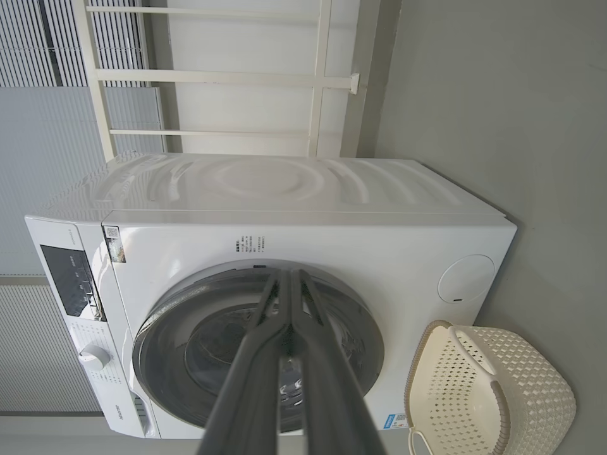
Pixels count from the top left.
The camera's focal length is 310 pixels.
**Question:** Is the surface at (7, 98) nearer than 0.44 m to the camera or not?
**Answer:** No

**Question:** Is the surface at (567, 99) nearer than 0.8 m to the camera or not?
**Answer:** Yes

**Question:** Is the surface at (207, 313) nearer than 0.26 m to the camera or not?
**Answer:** No

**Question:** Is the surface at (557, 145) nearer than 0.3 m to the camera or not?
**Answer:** No

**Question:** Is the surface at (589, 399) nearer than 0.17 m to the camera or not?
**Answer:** No

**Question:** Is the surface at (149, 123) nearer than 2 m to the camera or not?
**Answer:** Yes

